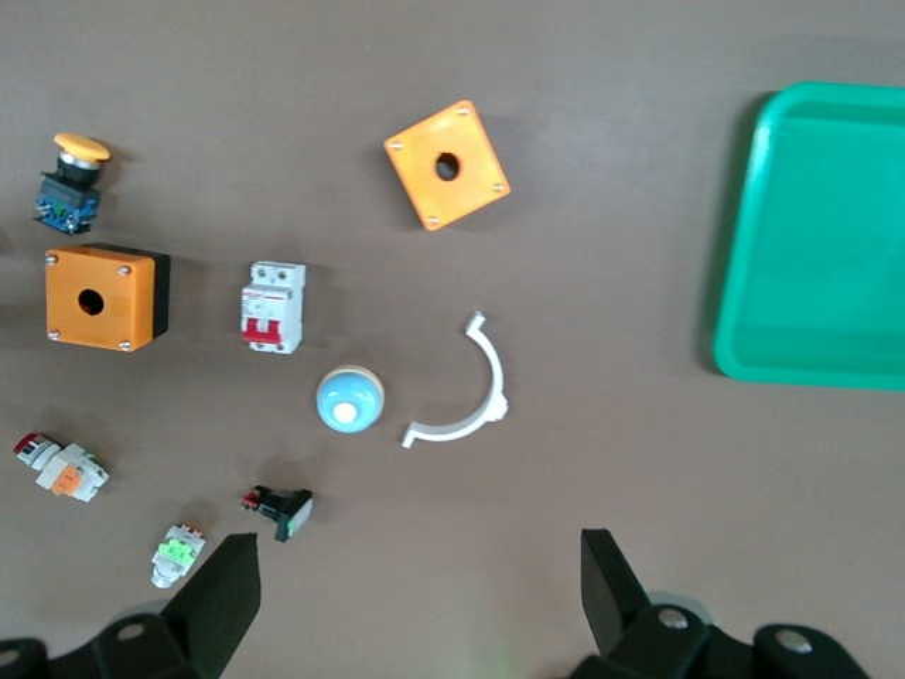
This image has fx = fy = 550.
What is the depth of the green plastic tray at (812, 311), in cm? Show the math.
True span ≈ 26.8 cm
Edge pixels: (809, 84), (809, 384)
Apparent span = 384 − 84 = 300 px
Distance from the camera = focal length × true span / apparent span = 550 × 26.8 / 300 = 49.1 cm
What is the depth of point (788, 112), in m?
0.466
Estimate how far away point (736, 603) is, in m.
0.623
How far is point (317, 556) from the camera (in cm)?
59.5
